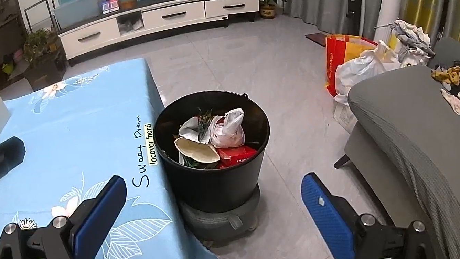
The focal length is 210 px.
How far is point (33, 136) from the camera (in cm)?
41.5
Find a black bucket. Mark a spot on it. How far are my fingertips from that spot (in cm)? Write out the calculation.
Where the fingertips would meet: pixel (217, 174), depth ≈ 12.9 cm
Black bucket: pixel (217, 189), depth ≈ 36.3 cm
Forward = object depth − fingertip depth = 36.3 − 12.9 = 23.4 cm
Right of the fingertips ≈ 0.2 cm
Down from the fingertips ≈ 9.5 cm
Distance = √(forward² + right² + down²) = √(23.4² + 0.2² + 9.5²) = 25.3 cm
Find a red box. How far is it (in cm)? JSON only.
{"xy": [232, 155], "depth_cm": 38.1}
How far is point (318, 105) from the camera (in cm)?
107.5
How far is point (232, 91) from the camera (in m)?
1.216
